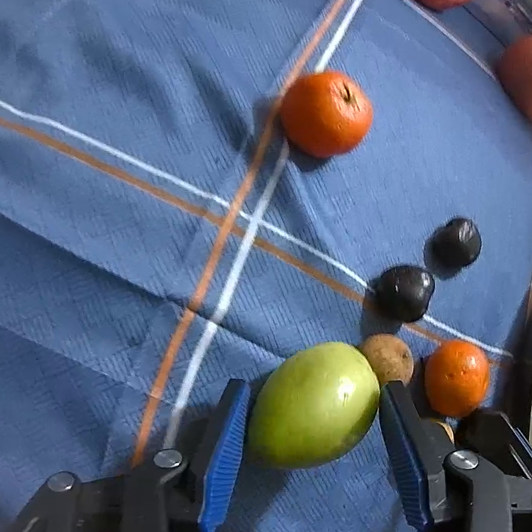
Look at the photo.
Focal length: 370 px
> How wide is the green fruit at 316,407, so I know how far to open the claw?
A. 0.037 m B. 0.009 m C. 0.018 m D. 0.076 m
A.
